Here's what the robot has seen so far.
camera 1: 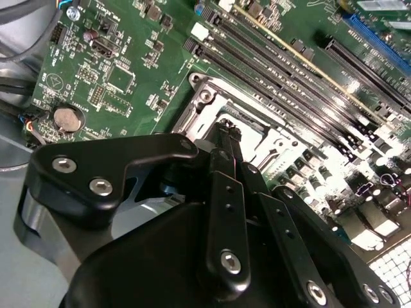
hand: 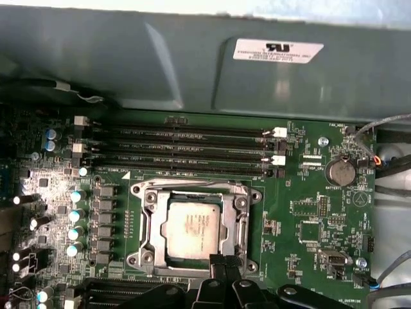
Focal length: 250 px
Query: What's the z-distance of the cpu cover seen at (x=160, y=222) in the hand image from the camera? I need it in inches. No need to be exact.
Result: 8 inches
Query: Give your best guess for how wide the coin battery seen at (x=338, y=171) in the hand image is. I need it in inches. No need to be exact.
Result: 1 inch
